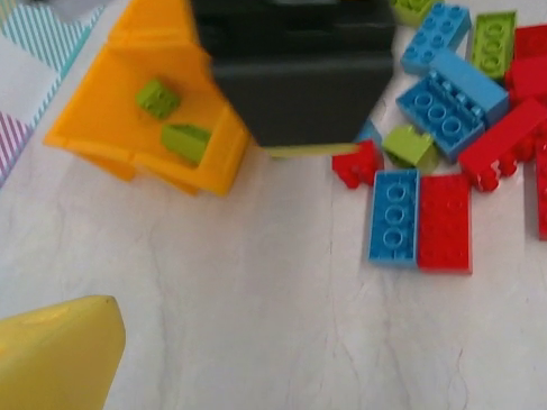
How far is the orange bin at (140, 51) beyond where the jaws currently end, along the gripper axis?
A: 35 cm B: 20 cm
A: 35 cm
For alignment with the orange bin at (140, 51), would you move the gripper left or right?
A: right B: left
B: left
